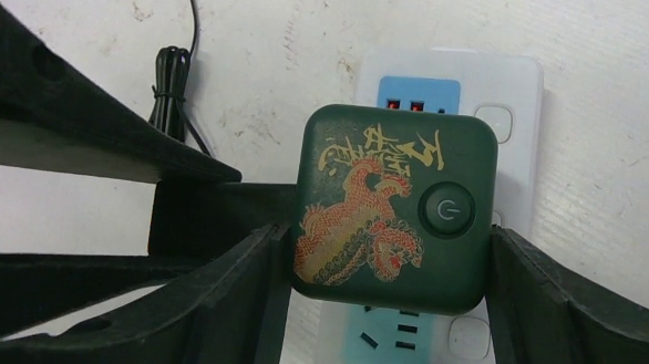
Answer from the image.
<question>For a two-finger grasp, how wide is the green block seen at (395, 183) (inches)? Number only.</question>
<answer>2.1</answer>
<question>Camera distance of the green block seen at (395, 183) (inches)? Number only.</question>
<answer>5.2</answer>
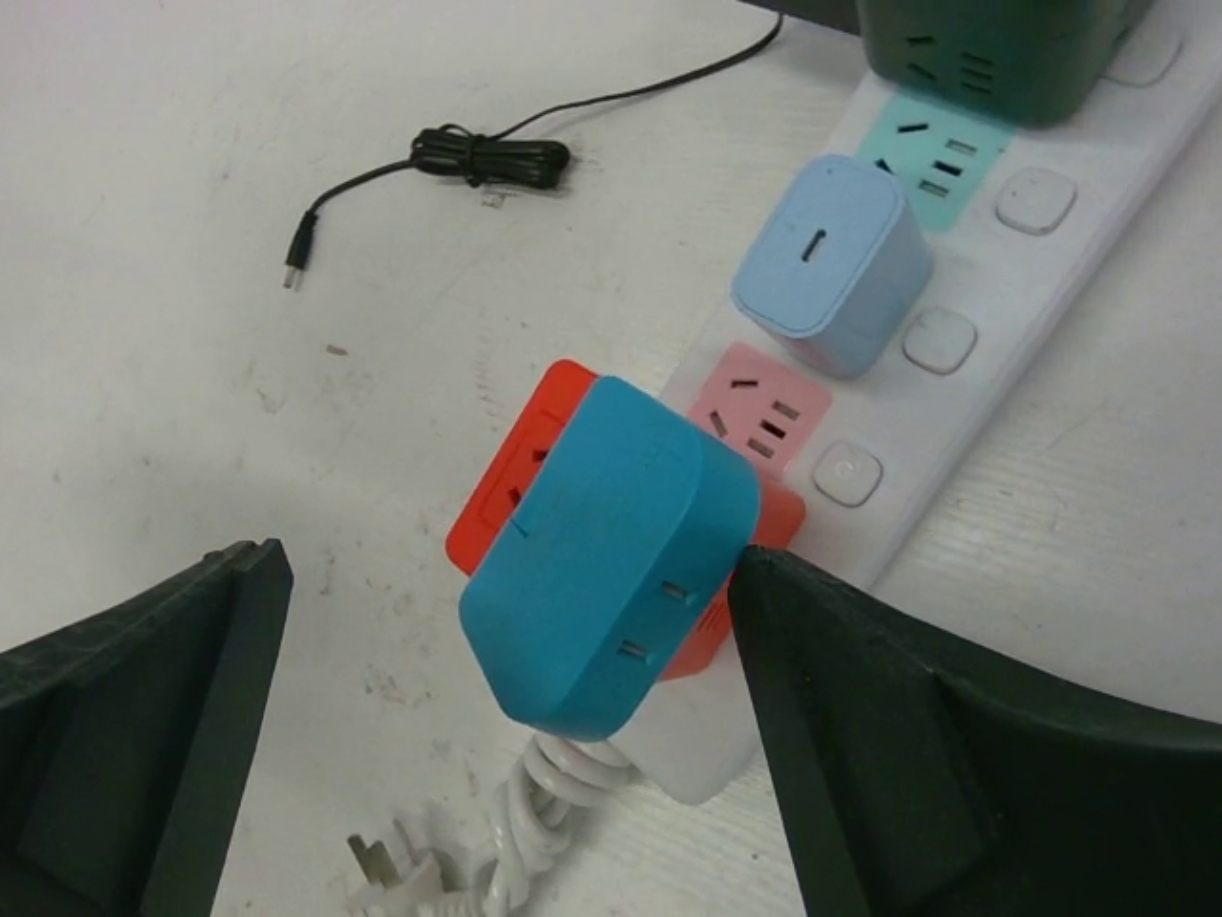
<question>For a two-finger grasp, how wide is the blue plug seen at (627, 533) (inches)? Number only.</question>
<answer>1.6</answer>
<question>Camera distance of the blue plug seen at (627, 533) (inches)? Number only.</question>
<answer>5.8</answer>
